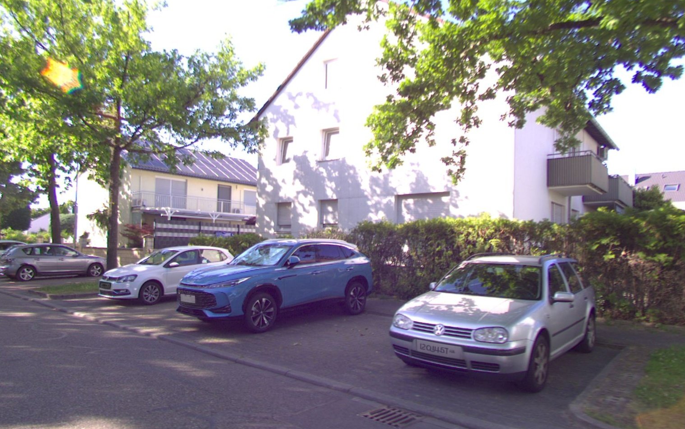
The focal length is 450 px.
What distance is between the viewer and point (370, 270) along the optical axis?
10388mm

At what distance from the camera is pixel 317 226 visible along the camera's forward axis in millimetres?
17744

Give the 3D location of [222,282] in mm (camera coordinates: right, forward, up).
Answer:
(-2069, 7597, -1126)

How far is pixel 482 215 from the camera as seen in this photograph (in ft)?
36.5

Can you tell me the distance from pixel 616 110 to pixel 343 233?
7511 millimetres

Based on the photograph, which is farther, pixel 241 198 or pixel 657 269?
pixel 241 198

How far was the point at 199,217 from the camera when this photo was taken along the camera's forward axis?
3101 cm

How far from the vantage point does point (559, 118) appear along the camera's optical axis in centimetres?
1056

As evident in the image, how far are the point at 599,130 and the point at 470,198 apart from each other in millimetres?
10397

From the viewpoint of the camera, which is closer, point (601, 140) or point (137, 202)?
point (601, 140)

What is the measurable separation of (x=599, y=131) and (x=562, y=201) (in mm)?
5307

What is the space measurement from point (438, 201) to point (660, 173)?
5100 cm

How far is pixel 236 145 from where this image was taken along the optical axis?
15.3 meters

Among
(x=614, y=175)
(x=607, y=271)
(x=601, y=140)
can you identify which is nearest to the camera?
(x=607, y=271)

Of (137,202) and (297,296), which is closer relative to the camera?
(297,296)

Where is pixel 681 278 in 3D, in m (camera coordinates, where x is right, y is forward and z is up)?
(6.54, 9.07, -1.21)

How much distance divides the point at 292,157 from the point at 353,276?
978cm

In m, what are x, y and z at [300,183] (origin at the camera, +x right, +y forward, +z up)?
(-1.75, 18.45, 1.25)

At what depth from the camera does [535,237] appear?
10138mm

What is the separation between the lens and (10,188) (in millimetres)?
25248

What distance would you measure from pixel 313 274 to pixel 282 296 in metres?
0.93

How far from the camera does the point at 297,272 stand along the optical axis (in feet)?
28.3

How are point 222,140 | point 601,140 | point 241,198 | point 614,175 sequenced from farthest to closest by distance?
point 241,198, point 601,140, point 614,175, point 222,140
